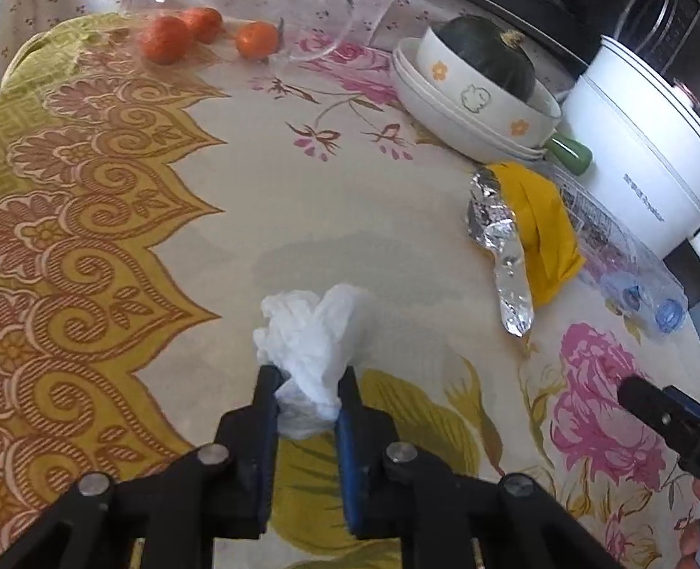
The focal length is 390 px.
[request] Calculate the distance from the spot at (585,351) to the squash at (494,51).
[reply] 23.9 centimeters
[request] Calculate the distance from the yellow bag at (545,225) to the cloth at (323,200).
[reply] 14.0 centimeters
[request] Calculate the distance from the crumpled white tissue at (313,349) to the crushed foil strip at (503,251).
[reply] 16.0 centimeters
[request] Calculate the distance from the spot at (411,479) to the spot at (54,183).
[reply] 20.2 centimeters
